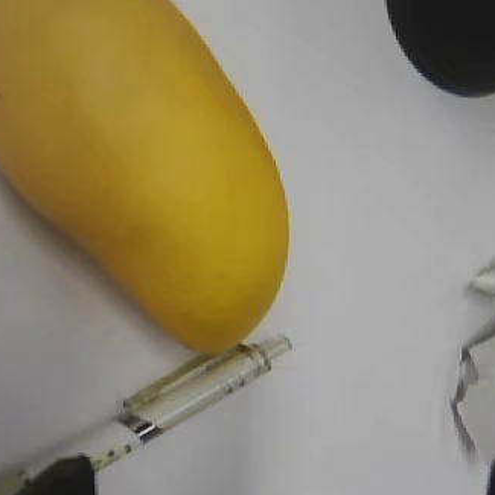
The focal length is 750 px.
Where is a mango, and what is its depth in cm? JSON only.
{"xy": [128, 157], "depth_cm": 18.4}
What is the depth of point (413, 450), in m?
0.290
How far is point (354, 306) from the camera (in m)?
0.277
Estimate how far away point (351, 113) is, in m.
0.277
